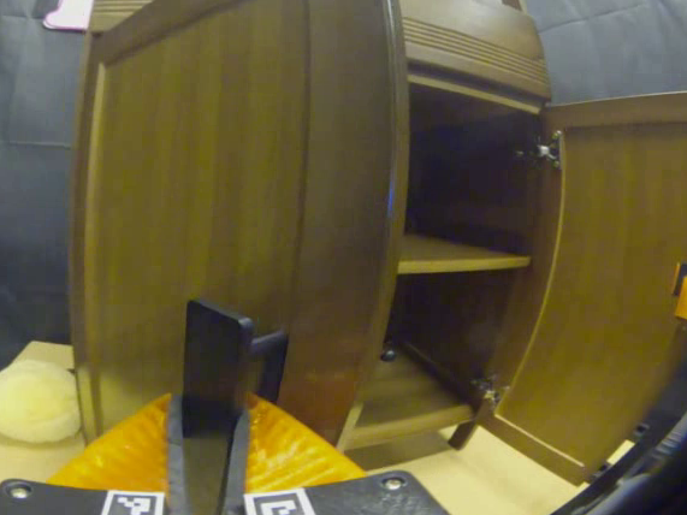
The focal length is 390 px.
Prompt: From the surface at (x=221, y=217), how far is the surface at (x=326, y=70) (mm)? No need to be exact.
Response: Looks like 77 mm.

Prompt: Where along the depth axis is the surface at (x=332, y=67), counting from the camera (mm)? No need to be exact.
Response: Estimated at 111 mm.

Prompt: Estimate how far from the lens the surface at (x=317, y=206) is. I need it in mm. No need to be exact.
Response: Approximately 123 mm.

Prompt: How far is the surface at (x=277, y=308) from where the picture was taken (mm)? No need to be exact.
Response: Maybe 136 mm.

